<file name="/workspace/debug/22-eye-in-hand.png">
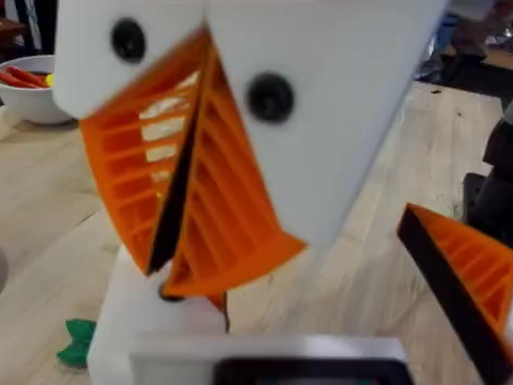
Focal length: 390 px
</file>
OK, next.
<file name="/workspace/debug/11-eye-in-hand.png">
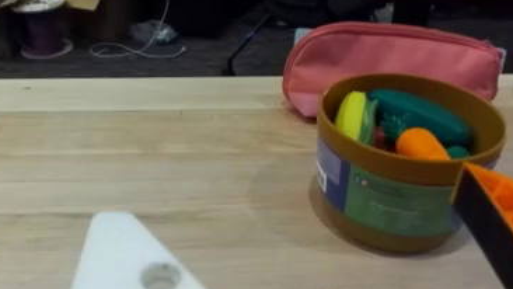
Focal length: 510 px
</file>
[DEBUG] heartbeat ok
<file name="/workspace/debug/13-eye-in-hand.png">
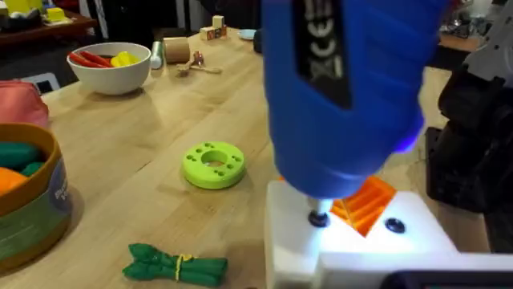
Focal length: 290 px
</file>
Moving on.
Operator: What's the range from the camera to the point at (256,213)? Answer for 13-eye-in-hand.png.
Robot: approximately 364 mm
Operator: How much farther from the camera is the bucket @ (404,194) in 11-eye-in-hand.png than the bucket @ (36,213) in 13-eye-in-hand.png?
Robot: 93 mm
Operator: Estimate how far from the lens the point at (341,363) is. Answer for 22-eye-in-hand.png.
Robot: approximately 96 mm
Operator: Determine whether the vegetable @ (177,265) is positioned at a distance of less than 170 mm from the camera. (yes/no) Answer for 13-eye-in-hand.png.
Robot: no
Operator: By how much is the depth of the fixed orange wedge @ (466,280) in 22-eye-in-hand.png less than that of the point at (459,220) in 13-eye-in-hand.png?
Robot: 208 mm
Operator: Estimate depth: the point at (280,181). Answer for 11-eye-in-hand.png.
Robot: approximately 485 mm
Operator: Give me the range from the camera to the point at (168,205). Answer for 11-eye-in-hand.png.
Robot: approximately 450 mm
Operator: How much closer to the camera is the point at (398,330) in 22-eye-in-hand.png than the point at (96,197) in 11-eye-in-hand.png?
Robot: 111 mm
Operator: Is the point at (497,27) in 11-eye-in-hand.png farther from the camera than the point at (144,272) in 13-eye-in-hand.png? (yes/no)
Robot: yes
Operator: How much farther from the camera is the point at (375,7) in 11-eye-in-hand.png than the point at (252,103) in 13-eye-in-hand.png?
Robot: 1540 mm
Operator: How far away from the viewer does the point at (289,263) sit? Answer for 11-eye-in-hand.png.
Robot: approximately 396 mm
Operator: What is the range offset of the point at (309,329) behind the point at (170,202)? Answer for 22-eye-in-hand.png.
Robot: approximately 201 mm
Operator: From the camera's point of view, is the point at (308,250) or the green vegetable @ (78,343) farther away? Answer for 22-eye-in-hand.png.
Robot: the point at (308,250)
